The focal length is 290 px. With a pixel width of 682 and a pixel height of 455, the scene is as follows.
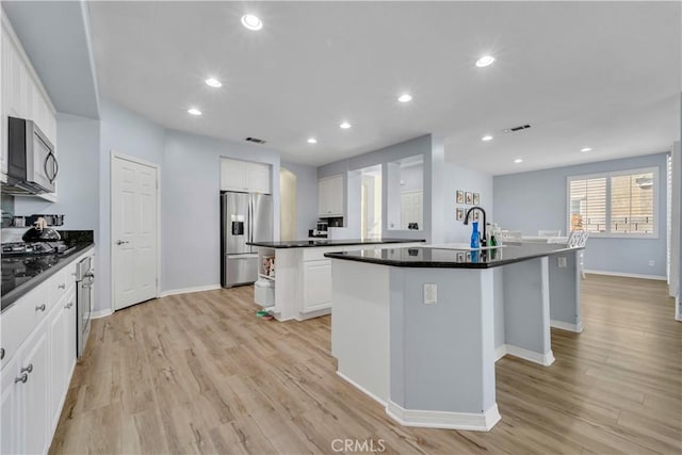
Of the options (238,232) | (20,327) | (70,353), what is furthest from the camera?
(238,232)

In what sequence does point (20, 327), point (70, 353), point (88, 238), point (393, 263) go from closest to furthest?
point (20, 327), point (393, 263), point (70, 353), point (88, 238)

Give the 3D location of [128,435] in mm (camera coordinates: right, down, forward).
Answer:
(-1134, 1108, 1562)

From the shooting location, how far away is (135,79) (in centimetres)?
300

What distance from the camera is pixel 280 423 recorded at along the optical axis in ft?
5.42

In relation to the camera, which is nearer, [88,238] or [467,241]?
[88,238]

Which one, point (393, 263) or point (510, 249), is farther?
point (510, 249)

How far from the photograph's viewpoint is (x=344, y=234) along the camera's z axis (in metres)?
6.16

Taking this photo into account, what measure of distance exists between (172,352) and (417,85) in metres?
3.52

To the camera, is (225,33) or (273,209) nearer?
(225,33)

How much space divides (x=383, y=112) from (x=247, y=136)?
2377 mm

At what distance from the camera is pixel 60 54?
2184 mm

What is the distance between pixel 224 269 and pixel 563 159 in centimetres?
743

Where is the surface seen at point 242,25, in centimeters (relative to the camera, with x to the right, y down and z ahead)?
(-74, -151, 219)

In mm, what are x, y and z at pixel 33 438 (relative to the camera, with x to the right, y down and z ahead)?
(-1227, 842, 1168)

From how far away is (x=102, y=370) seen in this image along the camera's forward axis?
2234 millimetres

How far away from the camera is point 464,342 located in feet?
5.32

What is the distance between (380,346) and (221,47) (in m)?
2.65

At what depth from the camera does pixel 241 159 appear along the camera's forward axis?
5.36 metres

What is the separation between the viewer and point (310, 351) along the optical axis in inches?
102

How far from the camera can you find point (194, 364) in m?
2.33

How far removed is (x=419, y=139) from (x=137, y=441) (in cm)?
491

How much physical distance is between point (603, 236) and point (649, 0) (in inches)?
247
